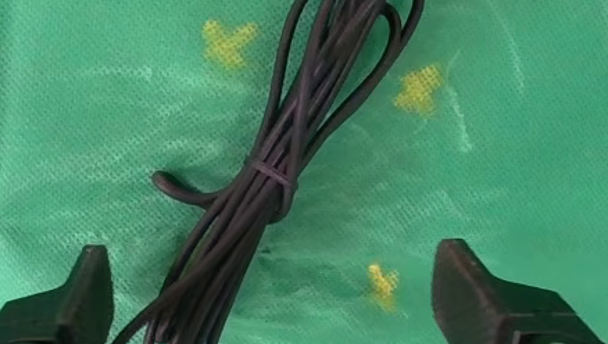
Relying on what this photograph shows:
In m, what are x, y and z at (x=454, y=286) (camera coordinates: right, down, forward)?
(0.034, 0.027, 0.143)

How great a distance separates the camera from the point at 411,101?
0.176 m

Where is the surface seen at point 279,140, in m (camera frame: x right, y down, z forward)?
(-0.007, -0.008, 0.154)

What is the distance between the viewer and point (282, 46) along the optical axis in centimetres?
15.8

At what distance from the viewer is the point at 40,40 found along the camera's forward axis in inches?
5.85

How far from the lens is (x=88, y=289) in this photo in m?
0.123

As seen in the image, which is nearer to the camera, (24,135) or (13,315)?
(13,315)

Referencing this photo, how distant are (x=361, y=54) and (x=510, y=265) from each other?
7.9 cm

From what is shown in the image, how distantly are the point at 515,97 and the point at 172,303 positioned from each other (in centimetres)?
11.3

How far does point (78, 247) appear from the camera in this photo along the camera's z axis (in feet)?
0.515

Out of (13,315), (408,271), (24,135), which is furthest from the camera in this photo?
(408,271)

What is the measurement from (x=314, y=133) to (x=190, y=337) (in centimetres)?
6.4

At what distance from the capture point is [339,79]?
0.158m

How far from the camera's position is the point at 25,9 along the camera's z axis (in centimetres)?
14.7

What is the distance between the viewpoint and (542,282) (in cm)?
19.3

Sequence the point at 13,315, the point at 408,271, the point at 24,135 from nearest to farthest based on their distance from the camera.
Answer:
the point at 13,315, the point at 24,135, the point at 408,271

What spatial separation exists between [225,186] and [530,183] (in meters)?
0.091

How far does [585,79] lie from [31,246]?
16.3 cm

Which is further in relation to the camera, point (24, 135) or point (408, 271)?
point (408, 271)

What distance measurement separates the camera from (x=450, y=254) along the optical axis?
14.8cm

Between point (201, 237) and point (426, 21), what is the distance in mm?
84

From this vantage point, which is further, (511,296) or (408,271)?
(408,271)

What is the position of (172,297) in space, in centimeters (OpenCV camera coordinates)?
(-3.5, 3.3, 15.7)
